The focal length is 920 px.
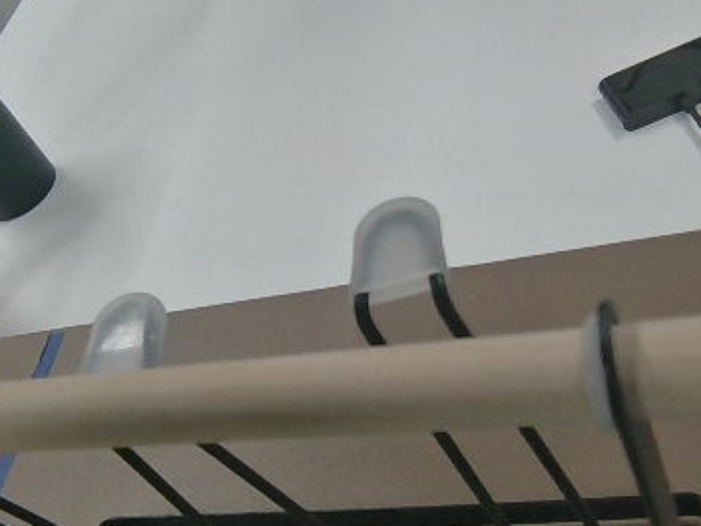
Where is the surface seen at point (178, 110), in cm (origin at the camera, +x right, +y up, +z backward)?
(-15.0, 13.2, -81.0)

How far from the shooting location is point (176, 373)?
0.168m

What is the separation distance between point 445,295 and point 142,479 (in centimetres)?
23.9

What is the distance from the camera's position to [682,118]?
573mm

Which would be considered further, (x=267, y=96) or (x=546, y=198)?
(x=267, y=96)

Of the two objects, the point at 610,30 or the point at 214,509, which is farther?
the point at 610,30

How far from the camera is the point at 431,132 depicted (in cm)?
65.6

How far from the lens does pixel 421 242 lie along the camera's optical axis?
19.7cm

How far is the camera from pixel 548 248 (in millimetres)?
539

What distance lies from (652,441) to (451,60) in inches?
23.05

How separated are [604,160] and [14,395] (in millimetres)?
457

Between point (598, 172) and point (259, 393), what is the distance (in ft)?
1.473

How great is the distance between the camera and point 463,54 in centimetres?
70.4

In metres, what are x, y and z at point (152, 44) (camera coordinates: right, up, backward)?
(-0.194, 0.213, -0.917)

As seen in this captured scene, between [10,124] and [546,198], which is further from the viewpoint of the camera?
[10,124]

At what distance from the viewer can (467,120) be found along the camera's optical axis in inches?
25.55

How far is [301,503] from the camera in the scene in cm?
35.3

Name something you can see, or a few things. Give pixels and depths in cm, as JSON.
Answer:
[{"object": "rack", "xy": [662, 525], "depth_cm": 16.5}]
